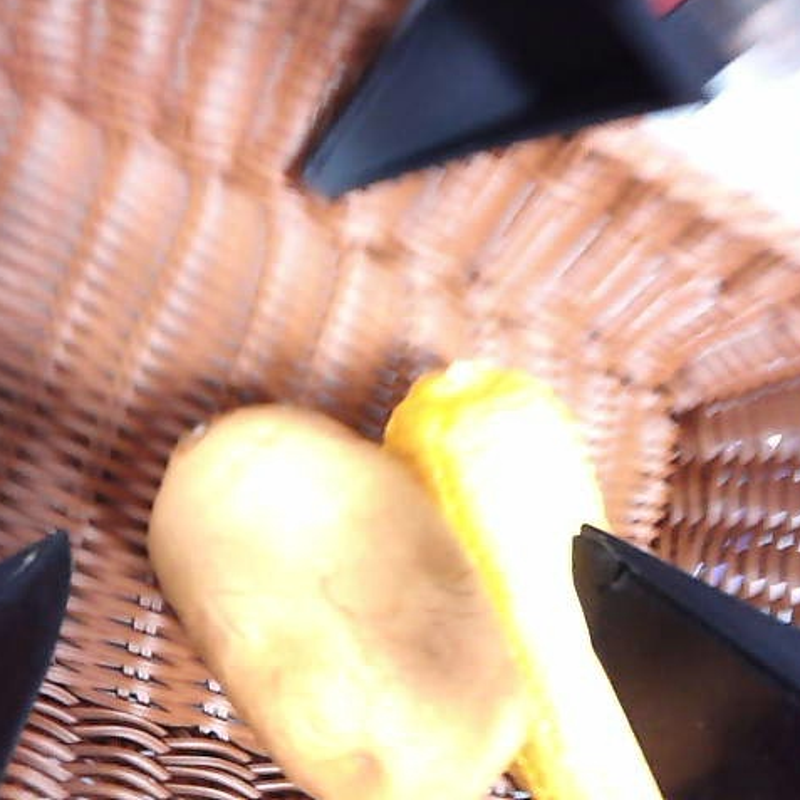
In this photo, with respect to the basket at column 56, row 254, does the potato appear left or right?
right
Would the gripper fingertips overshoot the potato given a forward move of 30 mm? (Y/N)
Y
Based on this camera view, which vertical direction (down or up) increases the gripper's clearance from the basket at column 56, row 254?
down
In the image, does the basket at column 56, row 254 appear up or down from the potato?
up
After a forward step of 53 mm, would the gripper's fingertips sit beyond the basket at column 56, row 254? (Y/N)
N
